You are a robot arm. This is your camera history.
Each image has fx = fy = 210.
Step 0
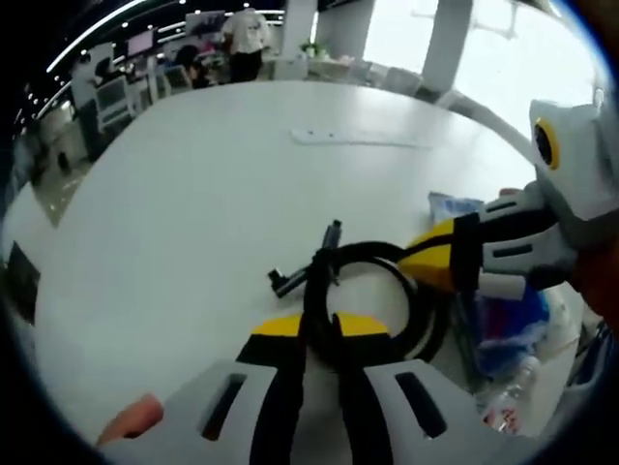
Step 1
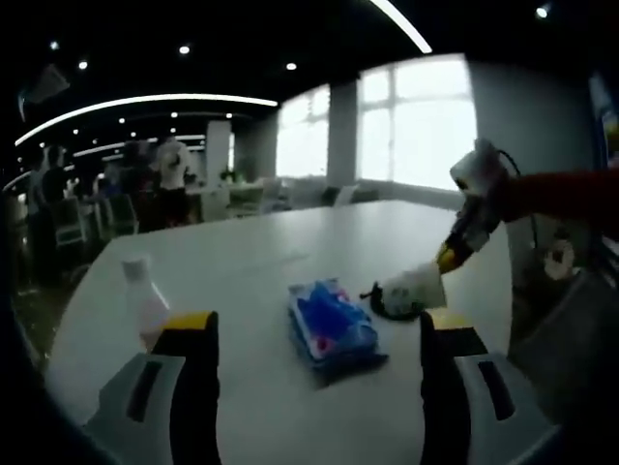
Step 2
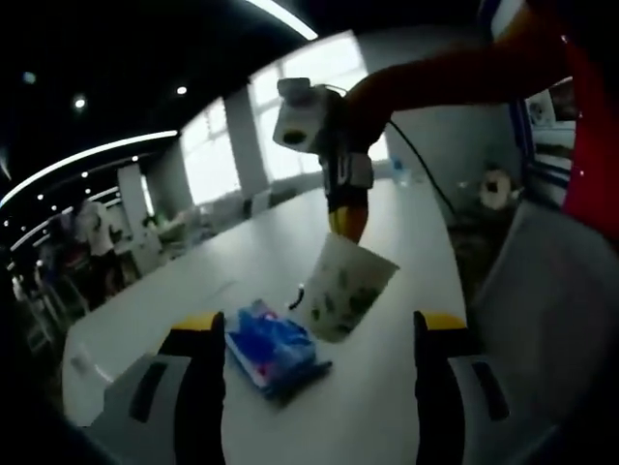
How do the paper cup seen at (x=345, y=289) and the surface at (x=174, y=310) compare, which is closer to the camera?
paper cup seen at (x=345, y=289)

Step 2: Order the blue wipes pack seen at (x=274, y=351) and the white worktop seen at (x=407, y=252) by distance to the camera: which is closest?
blue wipes pack

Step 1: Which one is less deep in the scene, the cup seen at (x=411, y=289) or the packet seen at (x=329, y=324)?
cup

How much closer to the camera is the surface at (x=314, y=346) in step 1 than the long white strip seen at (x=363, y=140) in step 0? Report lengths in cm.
7.7

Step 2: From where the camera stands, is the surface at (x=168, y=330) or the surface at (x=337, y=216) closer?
surface at (x=337, y=216)

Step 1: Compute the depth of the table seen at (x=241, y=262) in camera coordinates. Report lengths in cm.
53.9

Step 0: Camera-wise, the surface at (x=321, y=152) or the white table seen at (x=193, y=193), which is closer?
white table seen at (x=193, y=193)

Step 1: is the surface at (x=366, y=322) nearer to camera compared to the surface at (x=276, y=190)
Yes.

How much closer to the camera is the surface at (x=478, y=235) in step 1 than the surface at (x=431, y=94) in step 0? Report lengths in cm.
155.7

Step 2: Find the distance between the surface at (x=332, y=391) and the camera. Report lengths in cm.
19.4

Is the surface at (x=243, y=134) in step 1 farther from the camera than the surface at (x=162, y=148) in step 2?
Yes.

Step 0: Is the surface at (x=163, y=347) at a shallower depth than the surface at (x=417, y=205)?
Yes.

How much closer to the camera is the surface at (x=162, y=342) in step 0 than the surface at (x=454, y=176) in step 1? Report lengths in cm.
13.4

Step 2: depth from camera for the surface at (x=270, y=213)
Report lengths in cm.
143.0

